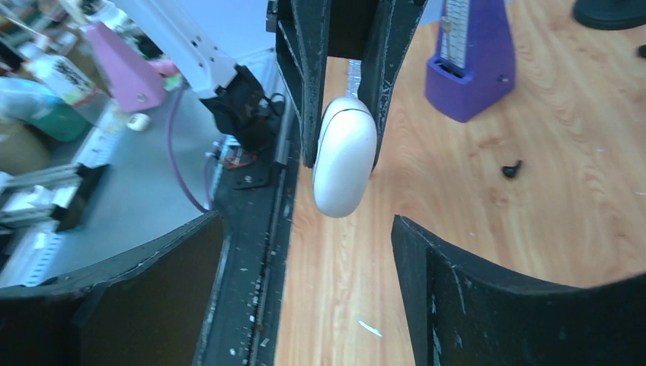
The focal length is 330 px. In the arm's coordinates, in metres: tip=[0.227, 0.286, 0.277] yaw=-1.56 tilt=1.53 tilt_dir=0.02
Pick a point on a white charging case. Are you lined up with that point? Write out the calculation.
White charging case: pixel (346, 152)
Where the gripper would land if it went straight down: (393, 341)
Gap right in the image ≈ 0.026 m (measured in the arm's xy plane; from this camera angle, the point appears left of the landing spot)
Gap up in the image ≈ 0.011 m
Image right, in the arm's axes = (cos(yaw), sin(yaw)) = (cos(-1.56), sin(-1.56)) = (0.011, -1.000)
Image up, in the arm's axes = (-sin(yaw), cos(yaw)) = (1.000, 0.011)
Move = gap right × image right + gap up × image up = 0.026 × (0.011, -1.000) + 0.011 × (1.000, 0.011) = (0.011, -0.026) m
Target = tip + move = (0.227, 0.286) + (0.011, -0.026) = (0.238, 0.260) m
Length of the move = √(0.011² + (-0.026)²) = 0.028 m
Lined up (within 0.02 m)? 0.028 ≥ 0.02, so no
